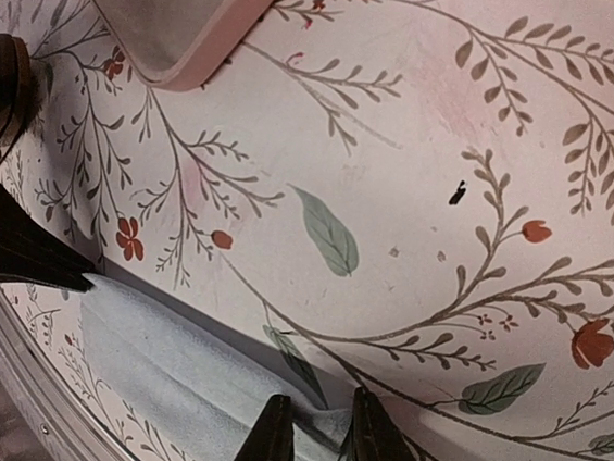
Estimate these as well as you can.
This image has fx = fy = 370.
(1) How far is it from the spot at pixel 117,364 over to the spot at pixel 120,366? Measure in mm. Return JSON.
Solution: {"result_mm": 2}
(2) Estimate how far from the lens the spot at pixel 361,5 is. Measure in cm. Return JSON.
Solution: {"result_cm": 8.4}
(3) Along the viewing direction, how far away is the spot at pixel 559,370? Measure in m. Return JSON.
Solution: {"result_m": 0.072}
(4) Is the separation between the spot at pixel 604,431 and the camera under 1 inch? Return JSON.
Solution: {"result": false}
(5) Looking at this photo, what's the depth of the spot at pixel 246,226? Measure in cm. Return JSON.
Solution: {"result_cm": 10.7}
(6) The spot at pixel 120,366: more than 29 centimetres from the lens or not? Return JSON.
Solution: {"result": false}
